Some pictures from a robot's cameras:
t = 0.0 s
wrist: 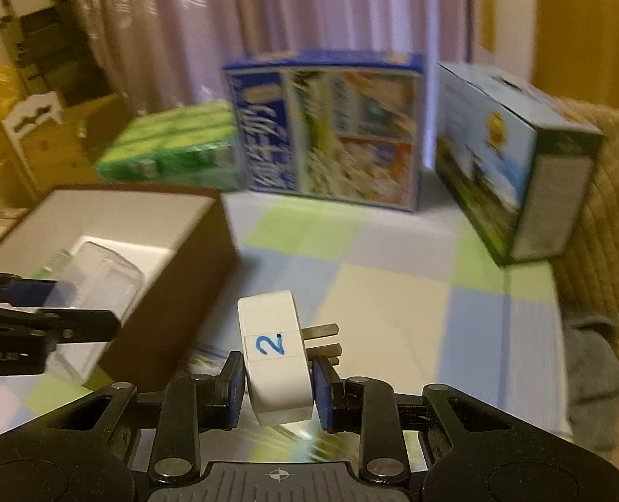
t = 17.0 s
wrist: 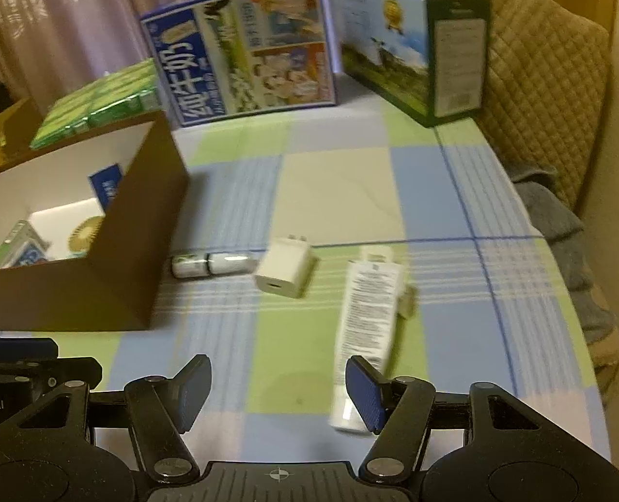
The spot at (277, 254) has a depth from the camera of 0.35 m.
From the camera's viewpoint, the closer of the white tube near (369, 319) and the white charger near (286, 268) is the white tube.
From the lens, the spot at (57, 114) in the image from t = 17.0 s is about 0.57 m away.
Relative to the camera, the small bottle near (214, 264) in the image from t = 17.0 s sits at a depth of 0.36 m.
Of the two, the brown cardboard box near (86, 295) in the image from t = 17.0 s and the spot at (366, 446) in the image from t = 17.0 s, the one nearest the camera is the spot at (366, 446) in the image from t = 17.0 s.
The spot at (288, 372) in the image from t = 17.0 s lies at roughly 0.29 m from the camera.
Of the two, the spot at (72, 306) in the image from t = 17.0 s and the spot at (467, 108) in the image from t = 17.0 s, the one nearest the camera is the spot at (72, 306) in the image from t = 17.0 s.
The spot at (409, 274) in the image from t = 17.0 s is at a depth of 0.35 m.
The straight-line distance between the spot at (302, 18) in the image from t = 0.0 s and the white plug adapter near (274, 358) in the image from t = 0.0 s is 1.48 m.
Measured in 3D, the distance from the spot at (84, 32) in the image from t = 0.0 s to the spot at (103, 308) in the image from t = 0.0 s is 2.14 m.
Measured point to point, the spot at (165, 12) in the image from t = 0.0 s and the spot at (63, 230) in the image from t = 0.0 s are 1.36 m apart.
